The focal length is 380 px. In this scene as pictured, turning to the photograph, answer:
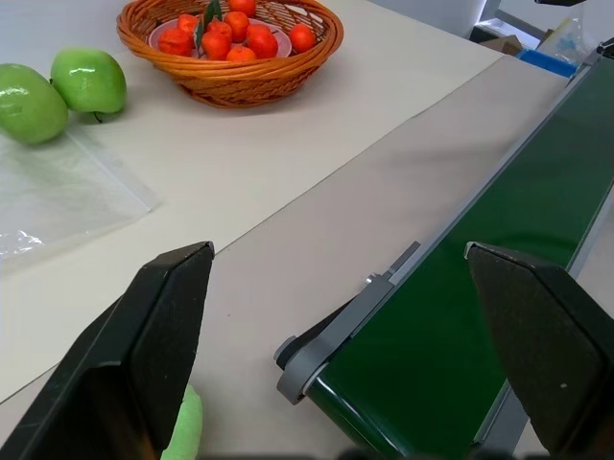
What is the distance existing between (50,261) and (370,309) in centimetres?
26.2

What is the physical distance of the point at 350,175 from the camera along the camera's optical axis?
405mm

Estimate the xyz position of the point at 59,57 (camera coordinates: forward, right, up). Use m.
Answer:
(0.385, -0.253, 0.179)

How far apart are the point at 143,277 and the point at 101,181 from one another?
1.118 feet

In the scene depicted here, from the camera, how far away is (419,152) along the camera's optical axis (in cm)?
44.0

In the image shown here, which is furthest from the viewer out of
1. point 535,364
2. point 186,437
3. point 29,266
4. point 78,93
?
point 78,93

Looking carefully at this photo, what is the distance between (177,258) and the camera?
8.4cm

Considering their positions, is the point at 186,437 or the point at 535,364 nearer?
the point at 535,364

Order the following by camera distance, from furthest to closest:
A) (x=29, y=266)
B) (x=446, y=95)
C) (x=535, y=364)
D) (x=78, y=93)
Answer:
(x=446, y=95), (x=78, y=93), (x=29, y=266), (x=535, y=364)

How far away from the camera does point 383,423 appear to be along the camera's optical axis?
0.18 metres

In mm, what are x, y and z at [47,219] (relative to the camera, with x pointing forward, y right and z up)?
(329, -225, 10)

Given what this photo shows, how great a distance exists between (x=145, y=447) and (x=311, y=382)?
0.14 metres

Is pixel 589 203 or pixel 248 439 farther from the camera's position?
pixel 589 203

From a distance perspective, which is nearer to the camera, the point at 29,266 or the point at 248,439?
the point at 248,439

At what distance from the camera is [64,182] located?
36.0 centimetres

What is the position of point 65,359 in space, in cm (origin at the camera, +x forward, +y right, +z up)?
(6.0, -3.8, -2.1)

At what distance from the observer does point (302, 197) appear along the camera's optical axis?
1.245ft

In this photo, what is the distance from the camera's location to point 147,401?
2.49 inches

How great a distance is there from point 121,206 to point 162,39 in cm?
24.5

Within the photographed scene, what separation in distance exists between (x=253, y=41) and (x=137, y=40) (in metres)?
0.14

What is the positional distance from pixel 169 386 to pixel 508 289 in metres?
0.07

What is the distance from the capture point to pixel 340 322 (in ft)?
0.71

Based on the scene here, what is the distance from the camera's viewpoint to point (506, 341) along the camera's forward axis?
3.36 inches
